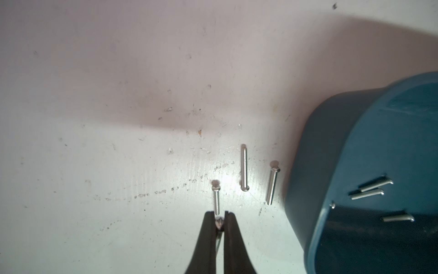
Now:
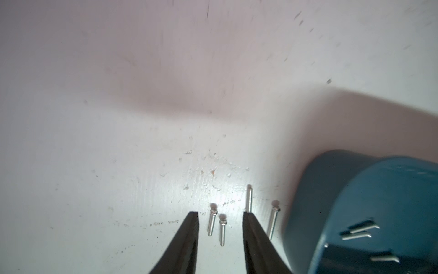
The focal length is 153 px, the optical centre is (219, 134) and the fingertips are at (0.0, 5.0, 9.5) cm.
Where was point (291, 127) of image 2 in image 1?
[289, 70]
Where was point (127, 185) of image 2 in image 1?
[102, 153]
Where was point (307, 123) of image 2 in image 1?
[308, 64]
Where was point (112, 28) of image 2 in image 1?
out of view
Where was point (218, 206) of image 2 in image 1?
[209, 172]
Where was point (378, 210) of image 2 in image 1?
[392, 164]
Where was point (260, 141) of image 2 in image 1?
[253, 91]
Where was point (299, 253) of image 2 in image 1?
[302, 218]
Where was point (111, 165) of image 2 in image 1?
[80, 131]
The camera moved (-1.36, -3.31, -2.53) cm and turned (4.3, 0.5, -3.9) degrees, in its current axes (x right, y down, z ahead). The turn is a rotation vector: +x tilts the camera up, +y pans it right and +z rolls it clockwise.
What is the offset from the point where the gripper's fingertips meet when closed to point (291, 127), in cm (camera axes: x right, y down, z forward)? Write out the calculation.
In image 1: (289, 70)
Lens distortion: small, but non-square pixels can throw off triangulation
Depth ≈ 17.4 cm
Right of the camera = (x - centre x) * depth / focal length = (291 - 219) * 17.4 / 153 = 8.2 cm
Down from the camera = (y - centre y) * depth / focal length = (127 - 134) * 17.4 / 153 = -0.8 cm
From the fingertips = (right, down, depth) - fingertips = (8.2, -0.8, 17.4) - (0.0, 5.0, 9.5) = (8.2, -5.8, 7.9) cm
Between the fingers? no
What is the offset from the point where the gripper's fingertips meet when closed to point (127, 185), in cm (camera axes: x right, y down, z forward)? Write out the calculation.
In image 1: (102, 153)
Lens distortion: small
Corrected for the turn = (102, 153) rotated by (-4.3, -0.5, 3.9) degrees = (97, 157)
Parallax in x = 97 - 127 = -30 px
Pixels from centre = 97 - 219 = -122 px
Depth = (focal length * move right - pixels from centre * move ahead) / parallax = (153 * (-1.36) - (-122) * (-2.53)) / (-30) = (-208.08 - 308.66) / (-30) = -516.74 / (-30) = 17.2 cm
Right of the camera ≈ -10.4 cm
Down from the camera ≈ 5.3 cm
From the fingertips = (right, down, depth) - fingertips = (-10.4, 5.3, 17.2) - (0.0, 5.0, 9.5) = (-10.4, 0.3, 7.7) cm
Between the fingers? no
